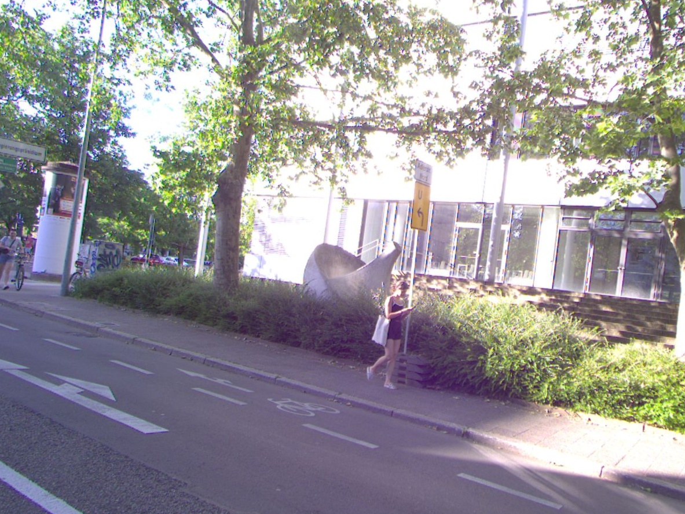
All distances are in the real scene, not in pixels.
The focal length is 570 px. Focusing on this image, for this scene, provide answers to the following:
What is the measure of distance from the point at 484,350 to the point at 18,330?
8.27m

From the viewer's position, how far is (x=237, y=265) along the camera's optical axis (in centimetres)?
1400

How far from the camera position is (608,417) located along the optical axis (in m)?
7.48

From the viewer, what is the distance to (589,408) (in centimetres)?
764

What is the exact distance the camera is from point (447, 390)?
8878 millimetres

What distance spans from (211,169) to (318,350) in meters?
7.48

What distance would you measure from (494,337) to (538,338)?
709 millimetres

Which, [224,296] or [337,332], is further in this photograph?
[224,296]

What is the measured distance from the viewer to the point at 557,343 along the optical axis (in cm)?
865

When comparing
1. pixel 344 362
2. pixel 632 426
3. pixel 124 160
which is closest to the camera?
pixel 632 426

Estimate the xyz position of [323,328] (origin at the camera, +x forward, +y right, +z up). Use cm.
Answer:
(1067, -32, -129)

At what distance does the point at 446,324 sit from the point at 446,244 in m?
24.4

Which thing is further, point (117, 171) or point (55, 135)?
point (117, 171)

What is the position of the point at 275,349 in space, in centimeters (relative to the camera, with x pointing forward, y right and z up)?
(1141, -129, -177)

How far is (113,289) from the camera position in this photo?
51.5 feet

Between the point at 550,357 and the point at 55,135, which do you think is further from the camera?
the point at 55,135

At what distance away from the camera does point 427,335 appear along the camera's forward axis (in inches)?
380

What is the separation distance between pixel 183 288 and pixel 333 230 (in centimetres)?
1435

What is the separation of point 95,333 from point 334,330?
490cm

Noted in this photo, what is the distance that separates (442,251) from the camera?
109 feet

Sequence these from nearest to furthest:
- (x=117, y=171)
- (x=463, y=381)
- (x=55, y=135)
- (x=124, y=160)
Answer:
(x=463, y=381), (x=55, y=135), (x=117, y=171), (x=124, y=160)

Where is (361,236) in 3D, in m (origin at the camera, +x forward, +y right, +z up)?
(27.32, 0.94, 0.94)

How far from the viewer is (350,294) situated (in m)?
11.3
